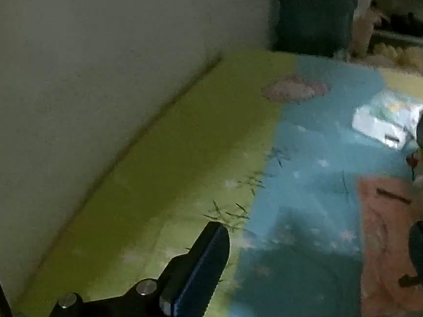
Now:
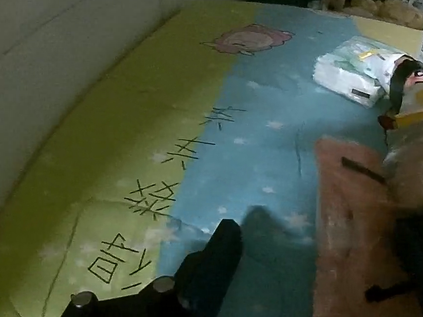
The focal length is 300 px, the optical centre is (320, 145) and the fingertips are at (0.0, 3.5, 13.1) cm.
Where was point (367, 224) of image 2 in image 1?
[398, 233]
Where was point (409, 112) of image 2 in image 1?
out of view
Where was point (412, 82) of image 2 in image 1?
out of view
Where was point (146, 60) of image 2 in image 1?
[202, 102]
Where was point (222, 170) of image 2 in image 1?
[286, 196]
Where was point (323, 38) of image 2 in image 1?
[356, 90]
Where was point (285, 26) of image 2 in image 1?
[322, 78]
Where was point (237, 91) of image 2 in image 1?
[289, 134]
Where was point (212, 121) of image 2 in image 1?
[272, 158]
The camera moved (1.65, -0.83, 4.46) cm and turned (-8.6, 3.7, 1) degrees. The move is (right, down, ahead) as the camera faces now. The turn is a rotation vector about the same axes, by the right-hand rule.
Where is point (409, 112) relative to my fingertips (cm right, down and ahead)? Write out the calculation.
Same point in image 1: out of view, so can't triangulate
Depth ≈ 14.5 cm
Right of the camera = (x - centre x) × depth / focal length = (409 - 320) × 14.5 / 300 = 4.3 cm
Down from the camera = (y - centre y) × depth / focal length = (112 - 145) × 14.5 / 300 = -1.6 cm
Offset = (right, down, depth) - fingertips = (4.3, -1.6, 14.5) - (0.0, 3.5, 13.1) = (4.3, -5.1, 1.4) cm
Between the fingers? no
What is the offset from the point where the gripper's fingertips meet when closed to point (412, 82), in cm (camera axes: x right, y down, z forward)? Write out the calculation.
Same point in image 1: out of view, so can't triangulate
Depth ≈ 16.5 cm
Right of the camera ≈ 5.3 cm
Down from the camera ≈ -3.7 cm
Offset = (right, down, depth) - fingertips = (5.3, -3.7, 16.5) - (0.0, 3.5, 13.1) = (5.3, -7.2, 3.4) cm
Between the fingers? no
